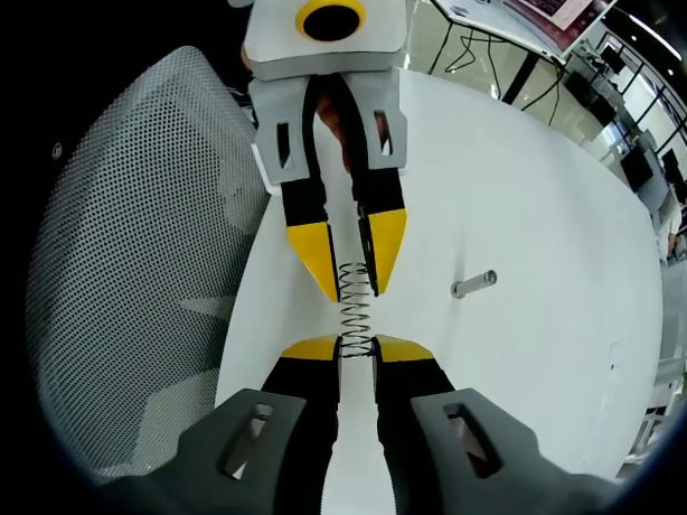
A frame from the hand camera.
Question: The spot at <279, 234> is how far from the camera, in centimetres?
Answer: Approx. 22.9 centimetres

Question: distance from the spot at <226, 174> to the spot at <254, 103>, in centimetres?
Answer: Approx. 12.3 centimetres

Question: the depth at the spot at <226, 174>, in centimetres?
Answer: Approx. 20.2 centimetres

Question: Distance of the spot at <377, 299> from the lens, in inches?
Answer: Approx. 8.4 inches

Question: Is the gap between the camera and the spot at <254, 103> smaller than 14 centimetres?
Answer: Yes

